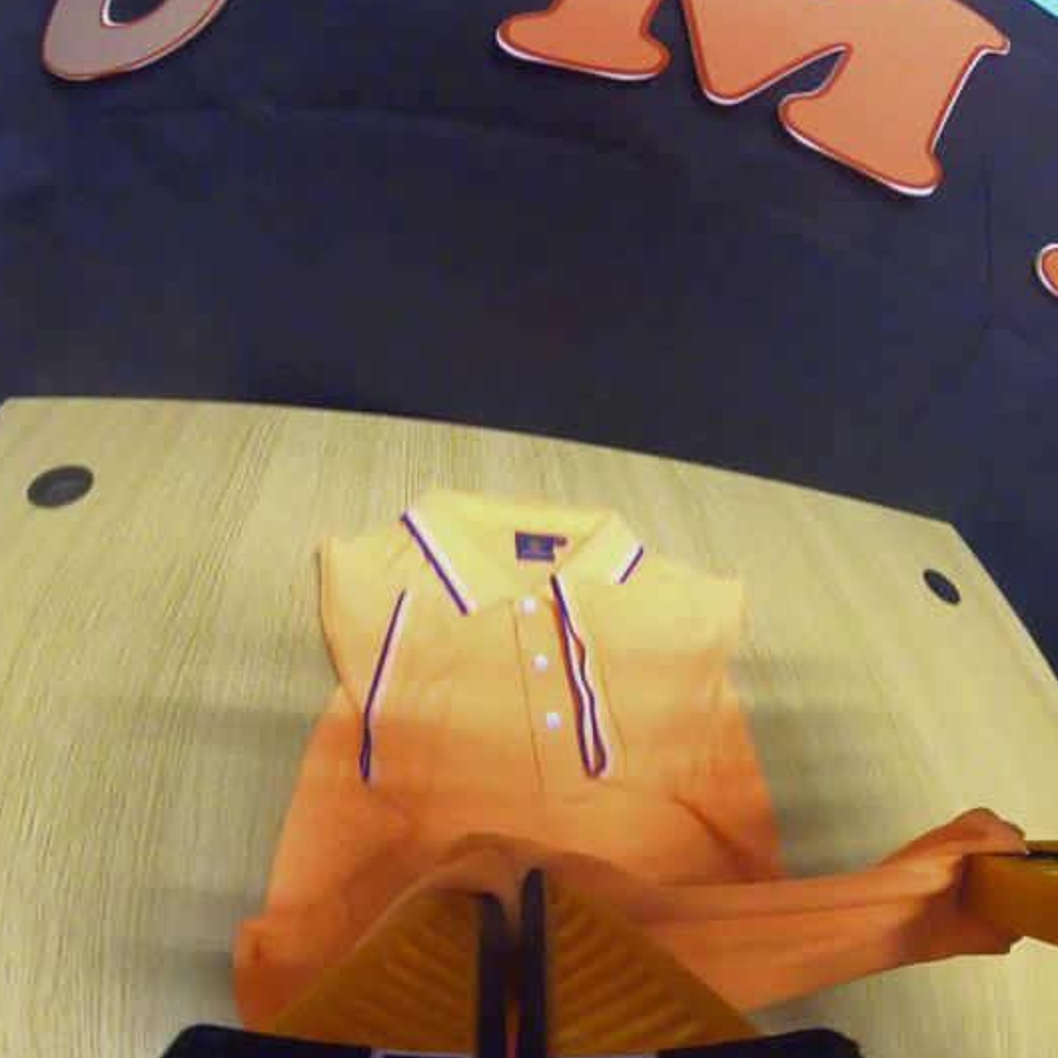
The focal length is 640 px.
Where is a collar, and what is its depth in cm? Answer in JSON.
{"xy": [466, 528], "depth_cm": 47.4}
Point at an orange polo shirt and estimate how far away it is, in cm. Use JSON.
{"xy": [528, 727], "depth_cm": 36.7}
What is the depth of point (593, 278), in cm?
43.4
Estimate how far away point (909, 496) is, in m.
0.639
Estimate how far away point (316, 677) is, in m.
0.361
